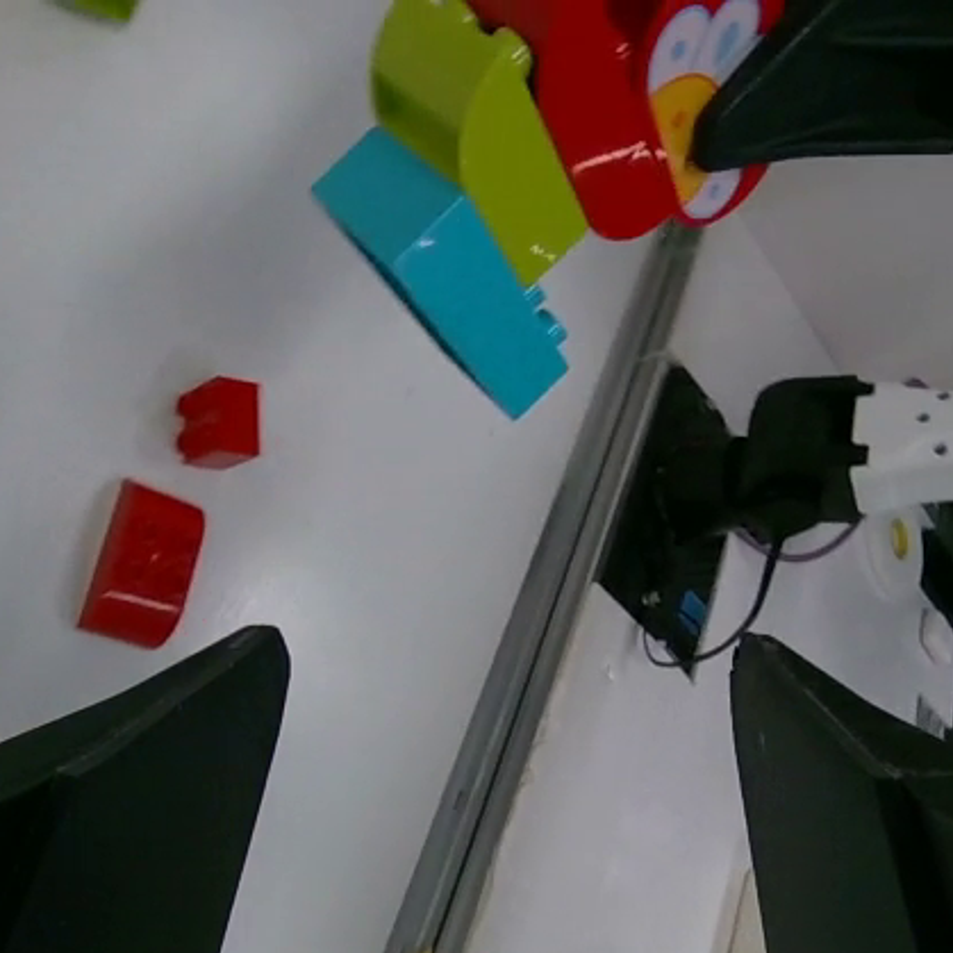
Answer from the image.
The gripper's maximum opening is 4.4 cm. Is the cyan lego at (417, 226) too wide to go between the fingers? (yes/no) No
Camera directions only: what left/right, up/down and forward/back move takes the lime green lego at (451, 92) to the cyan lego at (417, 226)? 0.7 cm to the left, 2.0 cm down, 1.1 cm forward
